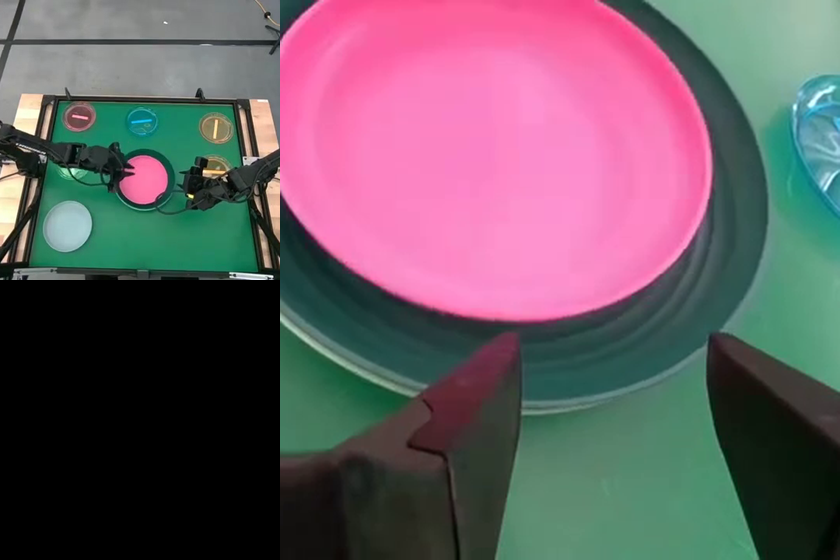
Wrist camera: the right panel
Question: Say how far pixel (736, 524) is from the dark green plate near (694, 280). A rough figure will do.
Answer: ~11 centimetres.

Question: Say how far pixel (525, 55) is from pixel (781, 377). A rough figure will do.
Answer: ~24 centimetres.

Question: Say how far pixel (481, 133) is from pixel (633, 527). A rough figure will do.
Answer: ~20 centimetres.

Question: Say how far pixel (358, 109) is from pixel (290, 131). A rough figure will do.
Answer: ~4 centimetres.

Question: Guess how far pixel (633, 527) is from the lens. A rough figure will do.
Answer: ~21 centimetres.

Question: The dark green plate near (694, 280) vs pixel (781, 377): how much deeper into the scene is the first? A rough figure will do.
Answer: ~15 centimetres.

